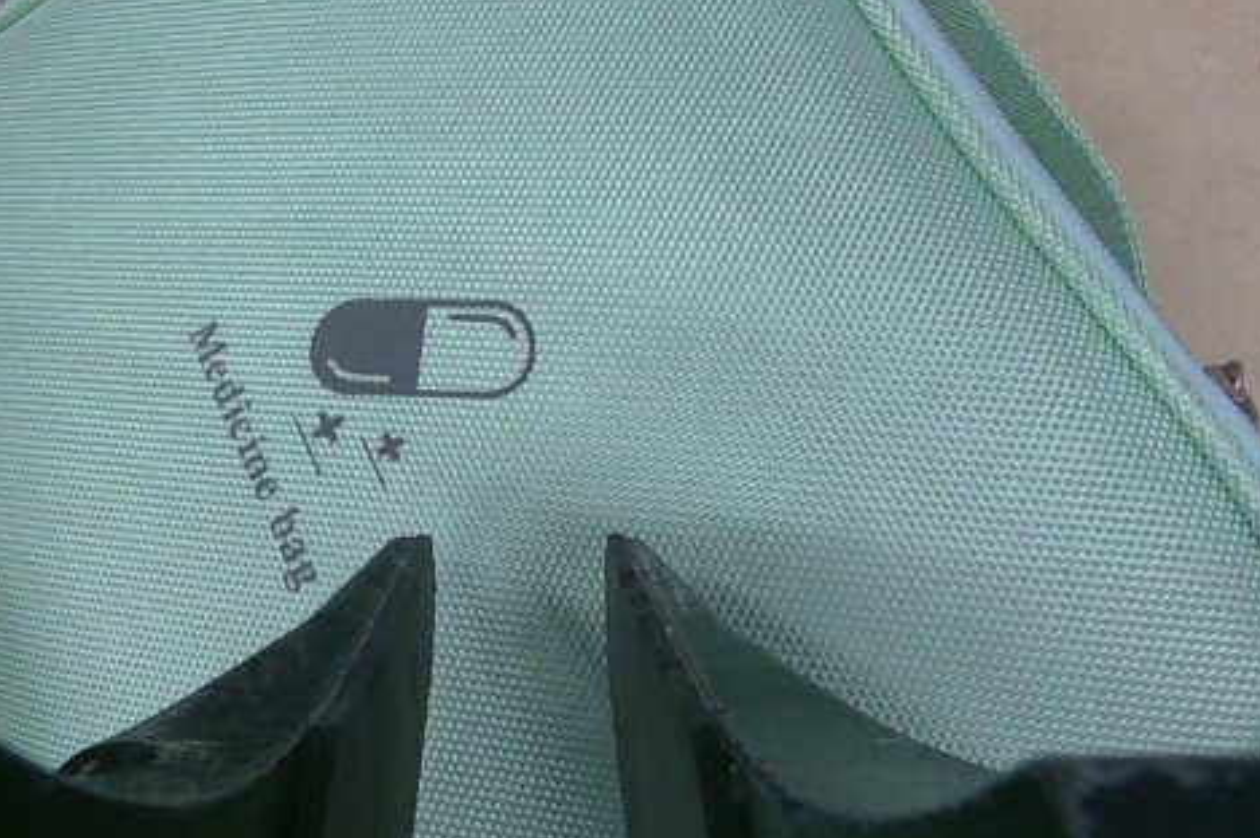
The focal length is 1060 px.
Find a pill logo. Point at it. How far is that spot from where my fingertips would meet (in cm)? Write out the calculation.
Where the fingertips would meet: at (514, 560), depth ≈ 14.9 cm
Pill logo: at (374, 347), depth ≈ 18.1 cm
Ahead = object depth - fingertip depth = 18.1 - 14.9 = 3.2 cm
Right of the fingertips ≈ -2.4 cm
Down from the fingertips ≈ -3.2 cm
Distance = √(ahead² + right² + down²) = √(3.2² + (-2.4)² + (-3.2)²) = 5.1 cm
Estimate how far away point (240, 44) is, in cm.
20.3
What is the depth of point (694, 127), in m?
0.170
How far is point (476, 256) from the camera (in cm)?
17.8
